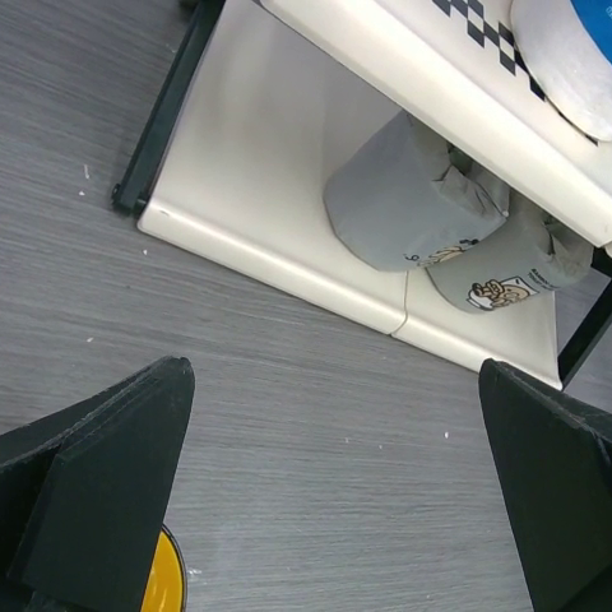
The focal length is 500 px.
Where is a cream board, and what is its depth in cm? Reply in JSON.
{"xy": [273, 115], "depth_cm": 41.9}
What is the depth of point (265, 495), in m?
0.348
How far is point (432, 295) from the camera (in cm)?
47.0
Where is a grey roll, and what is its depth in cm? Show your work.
Pixel: (412, 203)
Edge pixels: (360, 149), (462, 251)
Apparent size = √((462 − 360)² + (251 − 149)²) = 144 px
Actual size ≈ 11.3 cm
Distance = focal length × actual size / apparent size = 500 × 11.3 / 144 = 39.2 cm
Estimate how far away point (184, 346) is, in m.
0.344
